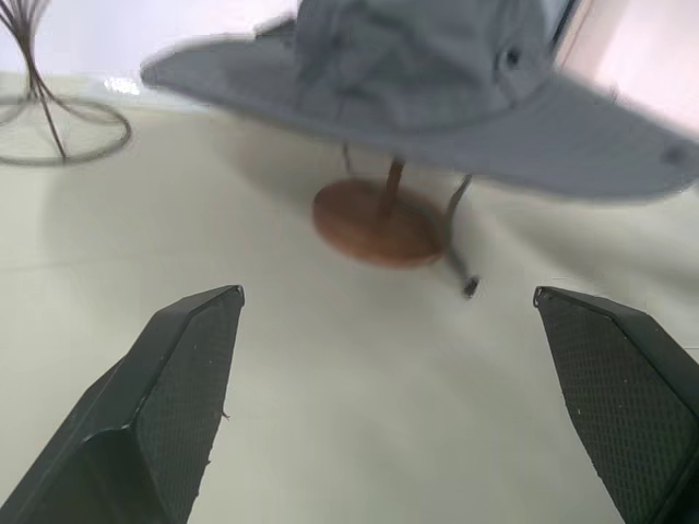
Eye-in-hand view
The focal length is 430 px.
### Based on this photo, what's the distance between point <597, 343> and point <430, 265>, in mm?
320 millimetres

### What's the camera's distance to point <430, 265>, in mm?
398 millimetres

### Checking: how far is point <601, 341> from my camera right now, in mm?
78 millimetres

